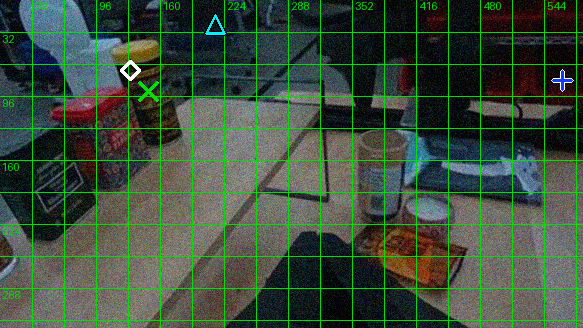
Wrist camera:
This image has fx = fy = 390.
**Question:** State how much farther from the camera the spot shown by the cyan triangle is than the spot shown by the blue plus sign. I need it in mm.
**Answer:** Depth difference is 1254mm.

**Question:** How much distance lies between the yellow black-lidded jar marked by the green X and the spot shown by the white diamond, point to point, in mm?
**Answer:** My estimate is 26mm.

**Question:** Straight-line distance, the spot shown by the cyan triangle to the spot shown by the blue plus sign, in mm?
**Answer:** Approximately 2317mm.

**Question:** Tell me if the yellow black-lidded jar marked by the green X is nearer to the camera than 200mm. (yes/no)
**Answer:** No

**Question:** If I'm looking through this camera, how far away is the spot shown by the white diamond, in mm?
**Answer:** Roughly 394mm from the viewpoint.

